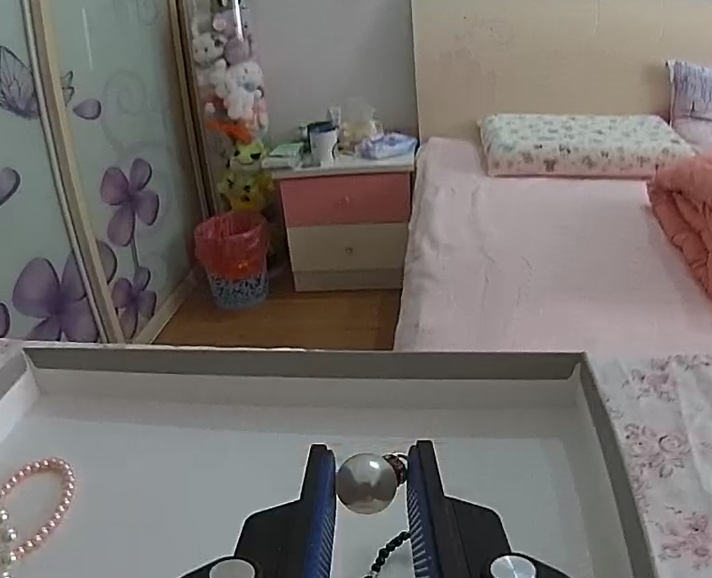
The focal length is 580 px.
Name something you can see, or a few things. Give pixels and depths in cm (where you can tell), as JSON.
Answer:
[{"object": "pink bead bracelet", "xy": [37, 514]}, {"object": "large pearl", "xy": [367, 484], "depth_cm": 11.9}]

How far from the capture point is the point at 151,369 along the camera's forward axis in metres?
0.311

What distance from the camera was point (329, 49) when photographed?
2.042 meters

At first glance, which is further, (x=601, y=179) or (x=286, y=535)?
(x=601, y=179)

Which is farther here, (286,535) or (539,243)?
(539,243)

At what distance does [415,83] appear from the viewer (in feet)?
6.732

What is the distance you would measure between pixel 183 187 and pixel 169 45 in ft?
1.849

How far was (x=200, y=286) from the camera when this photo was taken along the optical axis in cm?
221.1

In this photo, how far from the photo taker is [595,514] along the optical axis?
0.689ft

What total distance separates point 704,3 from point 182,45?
6.585ft

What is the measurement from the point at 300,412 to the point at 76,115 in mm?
1512

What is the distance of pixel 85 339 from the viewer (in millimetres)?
1563

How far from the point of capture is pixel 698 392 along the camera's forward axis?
280mm

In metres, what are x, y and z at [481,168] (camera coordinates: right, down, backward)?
(0.382, -0.373, -1.725)

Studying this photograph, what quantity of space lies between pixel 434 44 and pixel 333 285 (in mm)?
937

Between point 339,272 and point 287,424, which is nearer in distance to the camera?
point 287,424

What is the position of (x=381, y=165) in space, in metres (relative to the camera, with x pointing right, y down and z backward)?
(0.083, -0.403, -1.855)

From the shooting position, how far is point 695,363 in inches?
11.87
